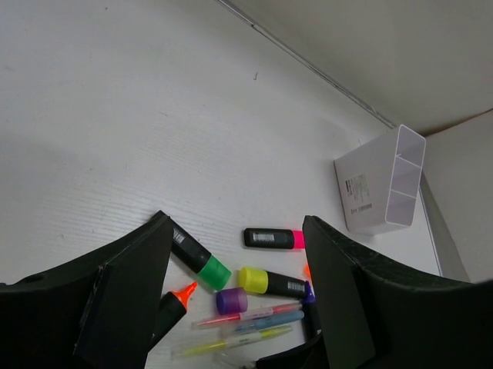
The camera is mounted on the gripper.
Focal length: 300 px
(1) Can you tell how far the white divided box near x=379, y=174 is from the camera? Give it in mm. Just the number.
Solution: 484
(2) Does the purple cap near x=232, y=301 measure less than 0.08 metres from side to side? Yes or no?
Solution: Yes.
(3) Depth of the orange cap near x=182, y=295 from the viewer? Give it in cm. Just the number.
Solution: 28.8
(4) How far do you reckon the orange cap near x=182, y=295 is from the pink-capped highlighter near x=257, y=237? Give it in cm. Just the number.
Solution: 12.1
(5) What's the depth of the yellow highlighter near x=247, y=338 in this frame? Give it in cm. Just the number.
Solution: 33.0
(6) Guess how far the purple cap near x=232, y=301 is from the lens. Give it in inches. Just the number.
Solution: 12.6
